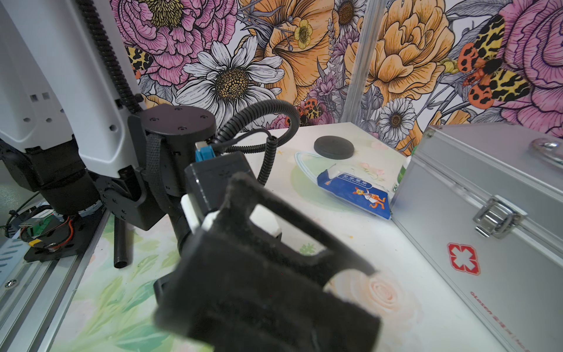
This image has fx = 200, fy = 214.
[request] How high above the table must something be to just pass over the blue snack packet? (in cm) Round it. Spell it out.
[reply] Four centimetres.
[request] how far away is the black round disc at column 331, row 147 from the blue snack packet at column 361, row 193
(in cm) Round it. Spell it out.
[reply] Twenty-one centimetres.
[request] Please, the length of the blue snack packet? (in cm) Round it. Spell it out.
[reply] Thirteen centimetres.
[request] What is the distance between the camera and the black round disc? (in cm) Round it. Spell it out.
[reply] Fifty-four centimetres.
